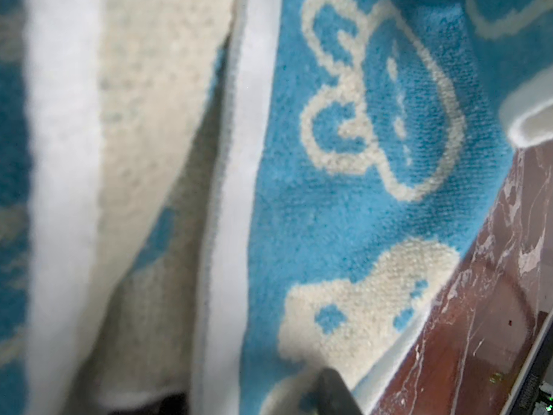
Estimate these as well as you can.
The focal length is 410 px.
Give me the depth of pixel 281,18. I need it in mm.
70 millimeters

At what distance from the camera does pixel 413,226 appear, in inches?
4.2 inches

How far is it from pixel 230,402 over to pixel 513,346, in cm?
30.4 centimeters

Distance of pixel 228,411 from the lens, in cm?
7.8 centimeters

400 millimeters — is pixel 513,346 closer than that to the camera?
yep

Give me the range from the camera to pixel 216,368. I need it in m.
0.072 meters

